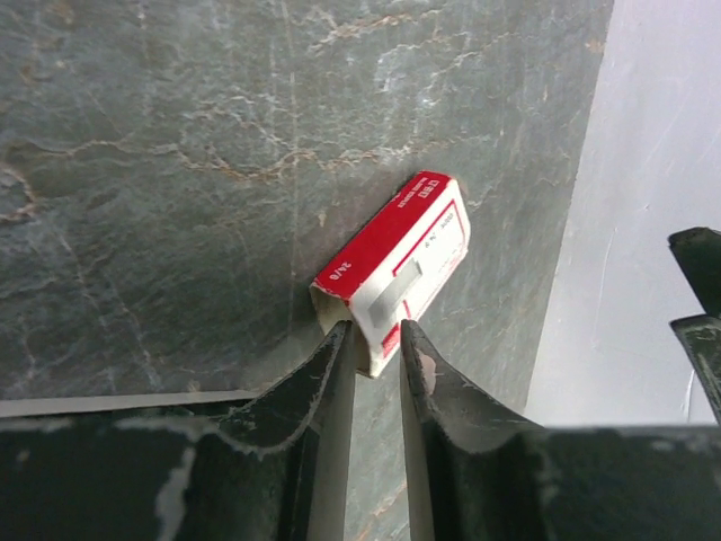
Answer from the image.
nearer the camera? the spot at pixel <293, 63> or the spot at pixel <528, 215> the spot at pixel <293, 63>
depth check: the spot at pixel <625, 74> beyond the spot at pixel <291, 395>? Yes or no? yes
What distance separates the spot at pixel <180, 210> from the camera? approx. 10.3 cm
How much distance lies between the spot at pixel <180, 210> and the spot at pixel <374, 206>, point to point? approx. 7.4 cm
